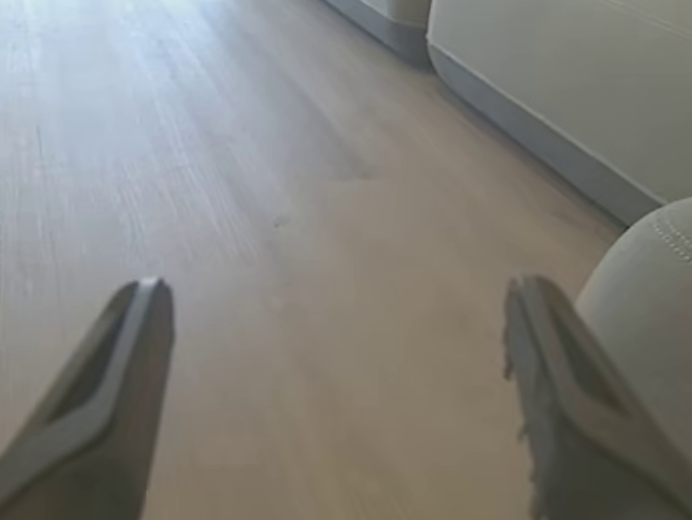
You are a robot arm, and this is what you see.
In this image, the depth of point (447, 81) is roughly 1.66 m.
Comparing point (396, 498) and point (373, 192), the more distant object is point (373, 192).
Along the camera's viewing axis, point (30, 100) is 1.53 m out.
